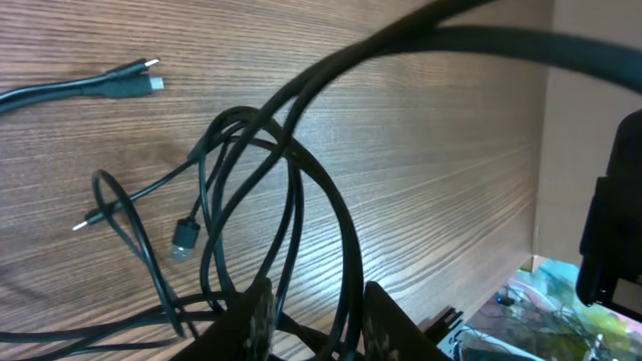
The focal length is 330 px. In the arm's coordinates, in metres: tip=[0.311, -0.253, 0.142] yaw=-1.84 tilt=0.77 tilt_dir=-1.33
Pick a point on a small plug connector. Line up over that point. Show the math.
Small plug connector: at (186, 232)
Spot straight below the gripper: (166, 210)
Gap right in the picture ≈ 0.011 m
Gap up in the picture ≈ -0.015 m
Picture right, in the arm's axes = (cos(yaw), sin(yaw)) = (cos(-1.84), sin(-1.84)) = (-0.266, -0.964)
Picture up, in the arm's axes = (-sin(yaw), cos(yaw)) = (0.964, -0.266)
Move = gap right × picture right + gap up × picture up = 0.011 × (-0.266, -0.964) + (-0.015) × (0.964, -0.266) = (-0.017, -0.007) m
Target = tip + move = (0.311, -0.253) + (-0.017, -0.007) = (0.294, -0.260) m
Distance to move = √((-0.017)² + (-0.007)²) = 0.018 m
Lined up to begin with (within 0.02 m)? 0.018 < 0.02, so yes
